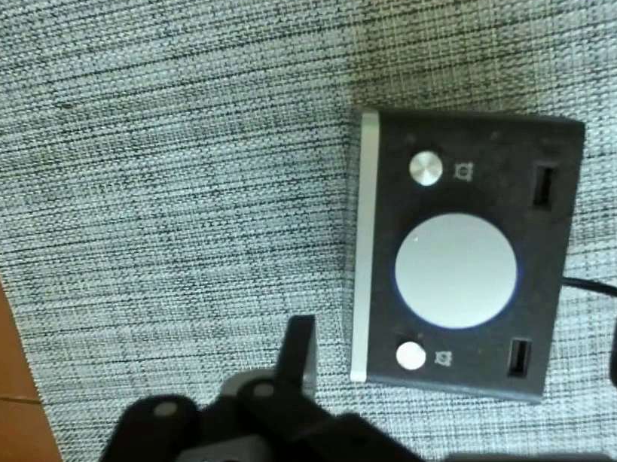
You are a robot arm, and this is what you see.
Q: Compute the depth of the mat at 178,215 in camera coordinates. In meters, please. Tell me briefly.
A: The camera is separated from the mat at 178,215 by 0.258 m.
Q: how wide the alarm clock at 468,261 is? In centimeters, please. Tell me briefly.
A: The alarm clock at 468,261 is roughly 6.6 cm across.
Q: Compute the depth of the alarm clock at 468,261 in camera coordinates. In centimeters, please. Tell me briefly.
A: The alarm clock at 468,261 sits 17.6 cm from the camera.
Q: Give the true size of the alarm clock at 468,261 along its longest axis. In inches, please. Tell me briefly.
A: Taking its longest dimension, the alarm clock at 468,261 measures about 3.6 in.
